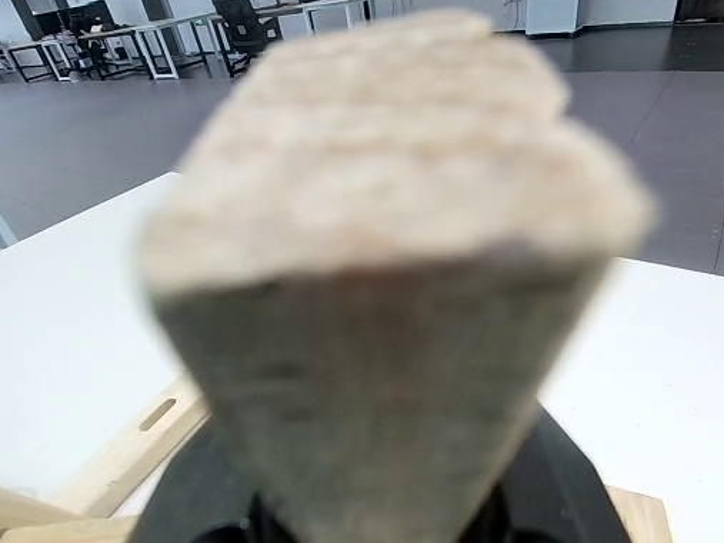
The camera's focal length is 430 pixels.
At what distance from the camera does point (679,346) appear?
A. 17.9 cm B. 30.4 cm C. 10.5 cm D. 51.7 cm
B.
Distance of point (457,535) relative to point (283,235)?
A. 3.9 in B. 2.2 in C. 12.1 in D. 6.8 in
B.
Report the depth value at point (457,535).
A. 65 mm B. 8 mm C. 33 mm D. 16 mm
A.
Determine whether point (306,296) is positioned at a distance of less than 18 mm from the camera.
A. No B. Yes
A.
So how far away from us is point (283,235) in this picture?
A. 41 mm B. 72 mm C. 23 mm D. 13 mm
A.
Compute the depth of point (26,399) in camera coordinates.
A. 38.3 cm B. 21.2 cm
A.
